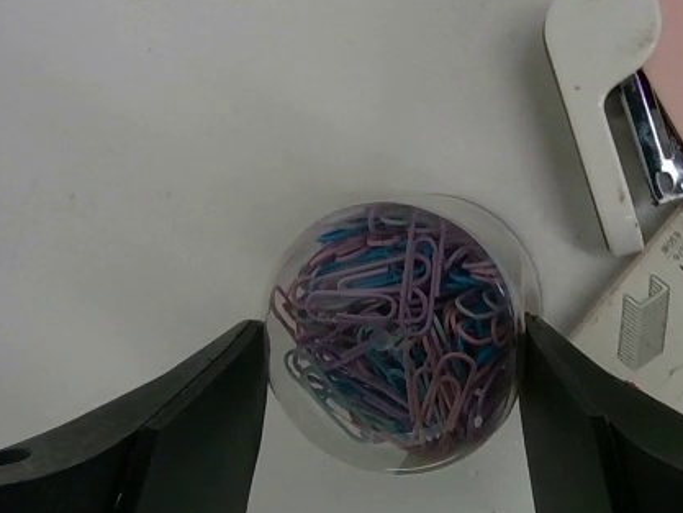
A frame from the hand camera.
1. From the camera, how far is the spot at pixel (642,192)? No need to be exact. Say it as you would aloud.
six inches
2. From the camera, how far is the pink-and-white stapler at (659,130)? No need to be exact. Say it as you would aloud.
five inches
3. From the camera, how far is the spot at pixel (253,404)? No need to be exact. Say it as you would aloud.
five inches
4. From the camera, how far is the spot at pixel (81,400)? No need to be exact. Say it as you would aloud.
nine inches
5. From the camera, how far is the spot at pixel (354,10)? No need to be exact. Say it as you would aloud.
seven inches
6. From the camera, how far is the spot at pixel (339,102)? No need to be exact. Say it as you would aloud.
seven inches
